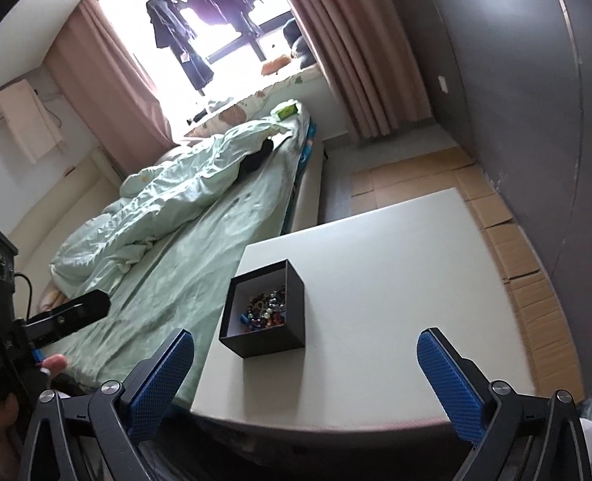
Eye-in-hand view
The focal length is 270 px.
Looking at this photo, what's the depth of pixel (219, 122)? Roughly is fine.

1806 mm.

Looking at this photo, what's the depth of pixel (174, 68)? Roughly is fine.

2116 mm.

Looking at this photo, what's the depth of pixel (89, 277)? Roughly is fine.

972 mm.

Looking at this photo, what's the depth of pixel (512, 165)? Roughly is fine.

650 mm.

Looking at this photo, what's the depth of pixel (293, 153)? Roughly is fine.

1070 mm.

Looking at this photo, what's the depth of pixel (414, 40)? Roughly is fine.

1120 mm.

how far away is pixel (502, 292) from the camera in this shot
Roughly is fine.

231 mm.

